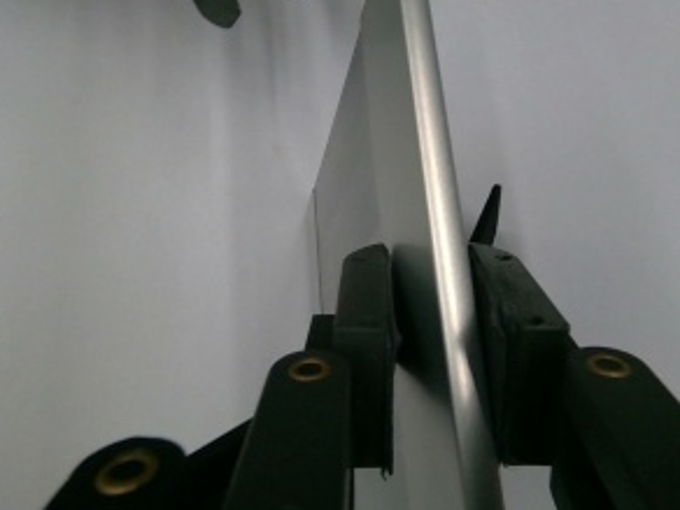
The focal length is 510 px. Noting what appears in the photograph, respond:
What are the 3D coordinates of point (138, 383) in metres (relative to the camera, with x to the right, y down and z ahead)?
(-0.089, 0.057, 0.234)

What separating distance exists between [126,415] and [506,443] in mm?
200

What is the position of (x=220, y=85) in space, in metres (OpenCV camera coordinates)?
(-0.063, -0.090, 0.274)

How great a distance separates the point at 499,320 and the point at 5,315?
0.815 feet

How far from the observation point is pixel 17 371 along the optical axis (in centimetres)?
23.9

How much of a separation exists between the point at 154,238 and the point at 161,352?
5.5 centimetres

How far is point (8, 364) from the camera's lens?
240 millimetres

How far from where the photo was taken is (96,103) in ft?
0.903

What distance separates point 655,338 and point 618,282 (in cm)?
3.0

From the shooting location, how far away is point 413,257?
0.093 meters

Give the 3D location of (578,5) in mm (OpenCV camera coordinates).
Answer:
(136, -143, 276)

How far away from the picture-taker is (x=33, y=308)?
0.810 ft

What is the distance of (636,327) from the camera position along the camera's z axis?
22.5cm

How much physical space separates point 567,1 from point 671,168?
11.4cm

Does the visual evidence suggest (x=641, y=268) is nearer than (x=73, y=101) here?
Yes

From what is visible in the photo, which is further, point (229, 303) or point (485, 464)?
point (229, 303)

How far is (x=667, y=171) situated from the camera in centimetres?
24.5

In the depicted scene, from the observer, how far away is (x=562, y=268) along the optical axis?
235 mm

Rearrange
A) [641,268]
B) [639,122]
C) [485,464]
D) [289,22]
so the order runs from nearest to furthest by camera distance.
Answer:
[485,464], [641,268], [639,122], [289,22]

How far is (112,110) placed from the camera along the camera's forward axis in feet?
0.897

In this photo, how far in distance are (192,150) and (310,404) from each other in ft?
0.738

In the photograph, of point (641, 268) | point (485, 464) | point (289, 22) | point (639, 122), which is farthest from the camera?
point (289, 22)

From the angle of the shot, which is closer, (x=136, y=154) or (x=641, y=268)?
(x=641, y=268)
